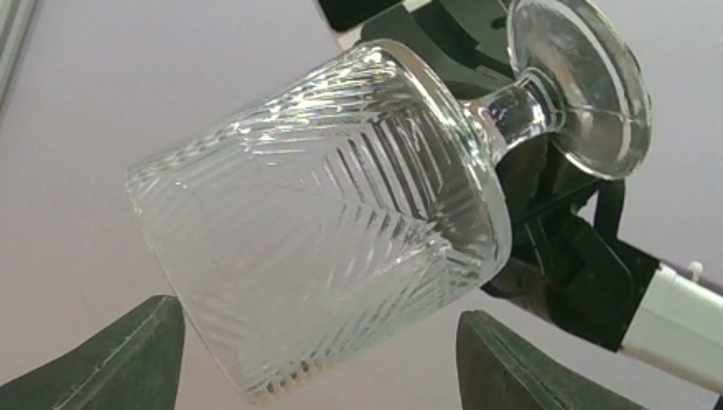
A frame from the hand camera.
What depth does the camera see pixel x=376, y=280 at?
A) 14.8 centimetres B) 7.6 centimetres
A

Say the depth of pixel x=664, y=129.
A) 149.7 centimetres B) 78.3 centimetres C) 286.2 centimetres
B

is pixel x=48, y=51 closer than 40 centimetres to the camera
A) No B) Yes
A

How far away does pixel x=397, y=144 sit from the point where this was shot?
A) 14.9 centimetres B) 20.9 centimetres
A

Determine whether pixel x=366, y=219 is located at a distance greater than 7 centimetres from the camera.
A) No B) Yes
B

